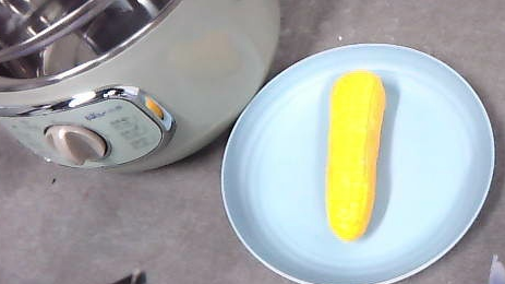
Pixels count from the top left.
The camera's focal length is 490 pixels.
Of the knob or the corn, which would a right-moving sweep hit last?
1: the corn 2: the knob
1
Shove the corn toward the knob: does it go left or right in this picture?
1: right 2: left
2
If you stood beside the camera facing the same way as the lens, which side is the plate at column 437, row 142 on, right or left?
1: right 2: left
1
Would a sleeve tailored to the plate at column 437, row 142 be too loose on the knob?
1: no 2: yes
2
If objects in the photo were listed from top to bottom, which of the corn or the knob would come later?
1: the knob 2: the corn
1
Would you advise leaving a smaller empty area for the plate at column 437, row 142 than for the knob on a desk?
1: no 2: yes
1
